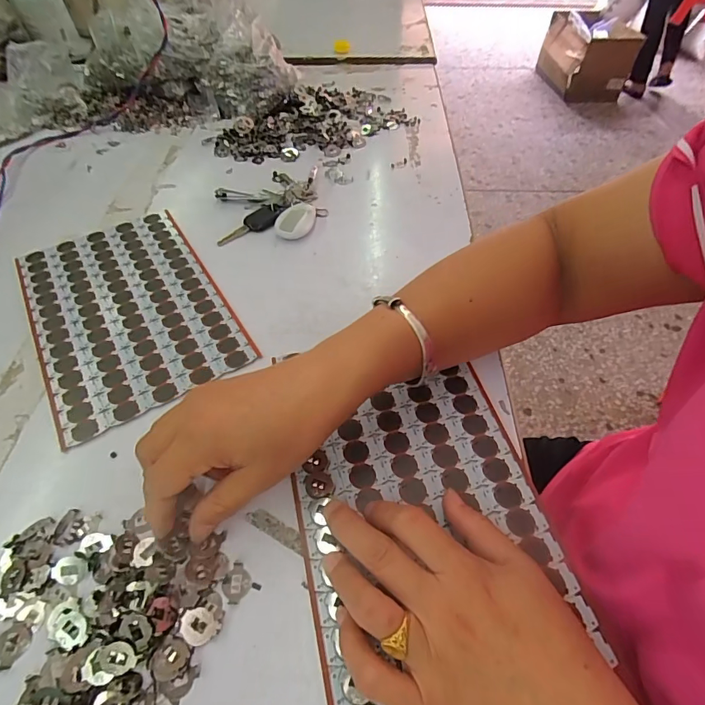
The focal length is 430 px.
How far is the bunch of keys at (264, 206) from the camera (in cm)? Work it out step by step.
Edges: (217, 243), (327, 212)
True size ≈ 12.9 cm
Apparent size = √((327 − 217)² + (243 − 212)²) = 114 px
Distance from the camera = focal length × true size / apparent size = 430 × 12.9 / 114 = 48.7 cm
